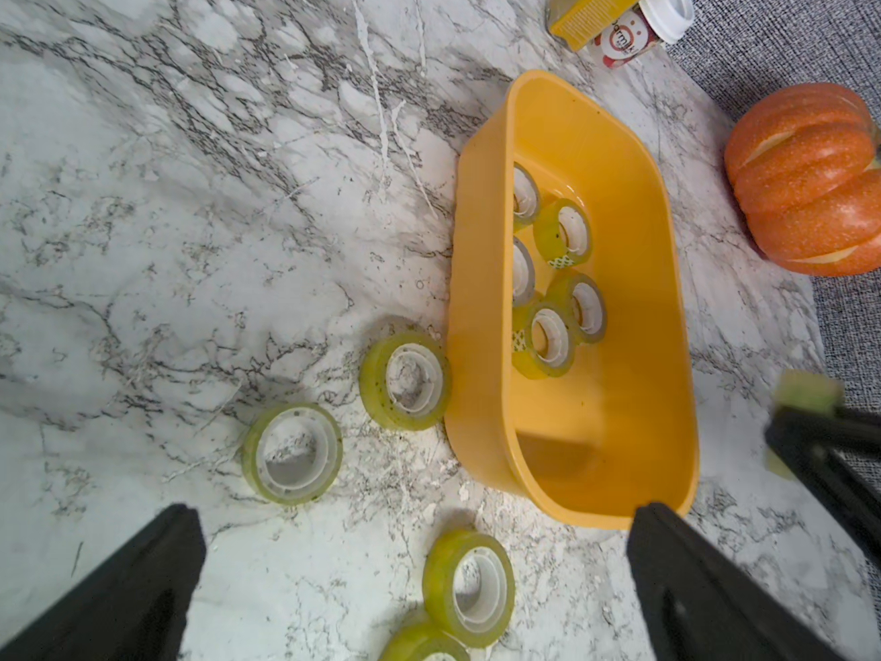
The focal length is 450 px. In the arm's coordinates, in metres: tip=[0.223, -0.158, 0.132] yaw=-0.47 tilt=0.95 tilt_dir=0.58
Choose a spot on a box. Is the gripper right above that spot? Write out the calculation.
Box: at (609, 383)
Going straight down, the gripper lands at: (257, 479)
Gap right in the picture ≈ 0.241 m
Gap up in the picture ≈ 0.044 m
Picture right, in the arm's axes = (cos(yaw), sin(yaw)) = (cos(-0.47), sin(-0.47)) = (0.892, -0.453)
Picture up, in the arm's axes = (-sin(yaw), cos(yaw)) = (0.453, 0.892)
Move = gap right × picture right + gap up × picture up = 0.241 × (0.892, -0.453) + 0.044 × (0.453, 0.892) = (0.235, -0.070) m
New position = tip + move = (0.223, -0.158) + (0.235, -0.070) = (0.458, -0.228) m
Distance to move = √(0.235² + (-0.070)²) = 0.245 m
Lined up (within 0.02 m)? 0.245 ≥ 0.02, so no
